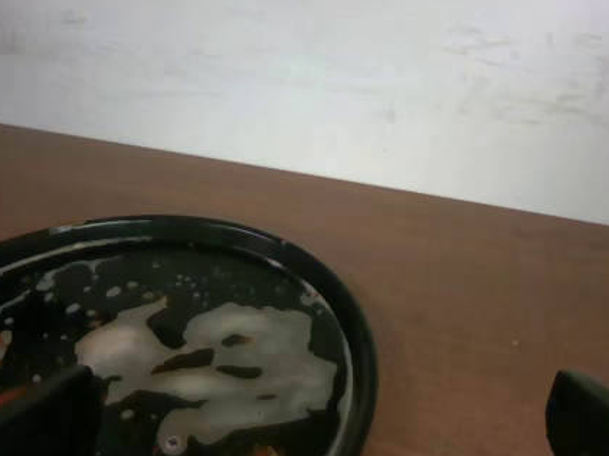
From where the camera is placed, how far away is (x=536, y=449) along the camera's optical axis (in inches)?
11.28

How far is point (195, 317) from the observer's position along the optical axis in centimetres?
37.6

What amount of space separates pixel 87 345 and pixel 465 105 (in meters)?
0.473

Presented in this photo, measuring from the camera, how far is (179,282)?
41.6cm

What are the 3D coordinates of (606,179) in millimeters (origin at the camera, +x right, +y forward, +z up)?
(365, 547, 59)

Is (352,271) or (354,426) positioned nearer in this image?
(354,426)

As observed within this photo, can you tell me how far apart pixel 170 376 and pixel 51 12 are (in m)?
0.588

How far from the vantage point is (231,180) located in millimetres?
623

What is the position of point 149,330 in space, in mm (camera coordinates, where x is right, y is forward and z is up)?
(-119, 363, -78)

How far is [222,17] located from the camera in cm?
59.1

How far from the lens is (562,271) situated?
468mm

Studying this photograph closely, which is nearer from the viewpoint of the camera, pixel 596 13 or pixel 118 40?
pixel 596 13

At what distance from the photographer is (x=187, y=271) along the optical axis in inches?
16.98

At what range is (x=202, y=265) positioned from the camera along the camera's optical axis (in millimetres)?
442

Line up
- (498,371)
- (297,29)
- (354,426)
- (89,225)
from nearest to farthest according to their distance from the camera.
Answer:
1. (354,426)
2. (498,371)
3. (89,225)
4. (297,29)

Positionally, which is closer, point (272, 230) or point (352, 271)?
point (352, 271)

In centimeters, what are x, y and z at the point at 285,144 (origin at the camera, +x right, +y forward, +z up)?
(-2.5, 64.6, 11.6)

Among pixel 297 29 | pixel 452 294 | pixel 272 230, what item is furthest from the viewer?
pixel 297 29

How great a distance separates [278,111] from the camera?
626 millimetres

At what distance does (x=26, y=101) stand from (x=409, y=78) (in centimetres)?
59.2

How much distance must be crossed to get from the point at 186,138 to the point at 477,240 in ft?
1.409

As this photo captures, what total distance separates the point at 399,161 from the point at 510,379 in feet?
1.111

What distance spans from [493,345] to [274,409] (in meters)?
0.183
